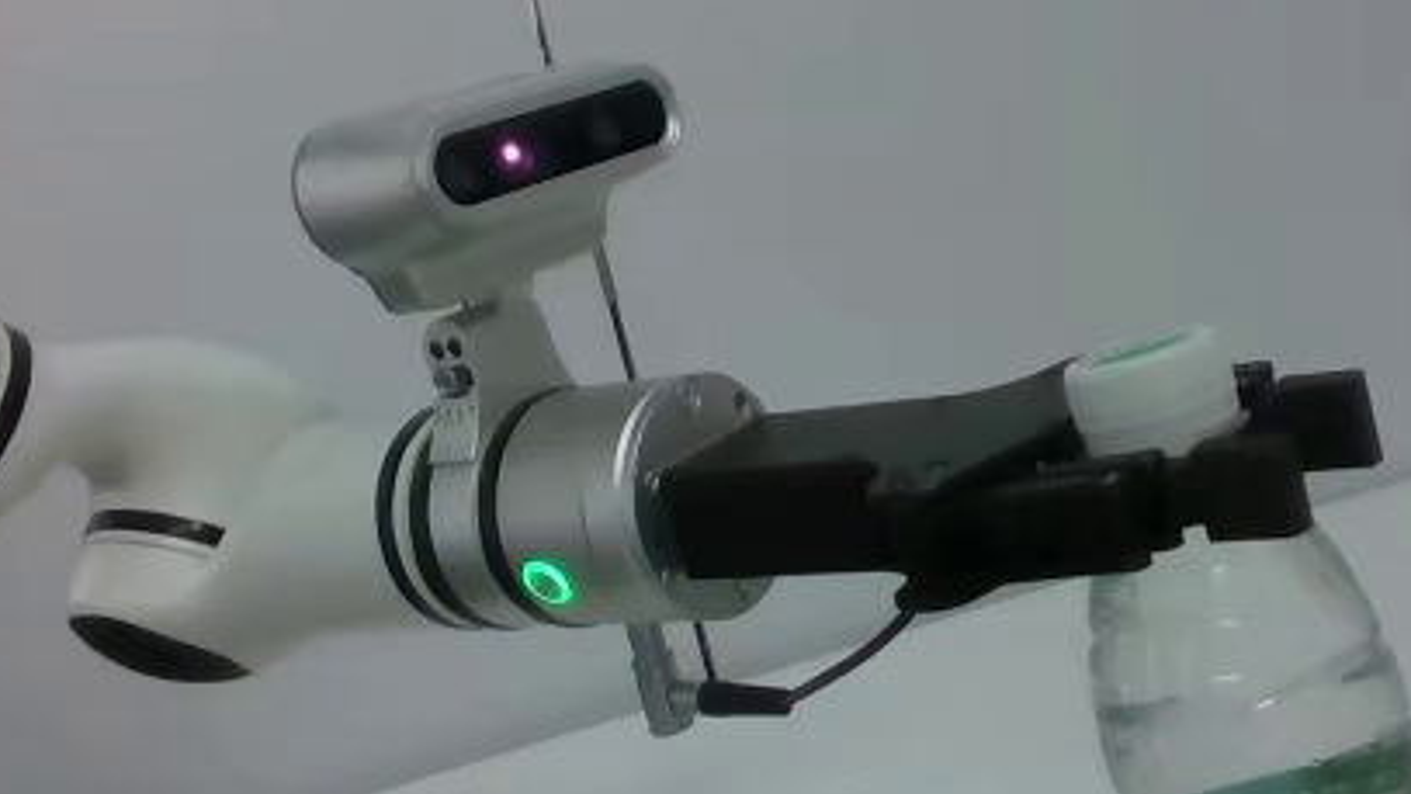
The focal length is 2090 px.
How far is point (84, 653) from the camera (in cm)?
82.2
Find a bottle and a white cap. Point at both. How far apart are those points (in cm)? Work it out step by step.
Bottle: at (1253, 715), depth ~ 40.3 cm
White cap: at (1156, 393), depth ~ 40.6 cm
Gap across the image ~ 6.4 cm
Depth gap = 40.6 - 40.3 = 0.3 cm
Distance = sqrt(gap across the image**2 + depth gap**2) = sqrt(6.4**2 + 0.3**2) = 6.4 cm
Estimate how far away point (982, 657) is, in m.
0.83
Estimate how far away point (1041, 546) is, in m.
0.41
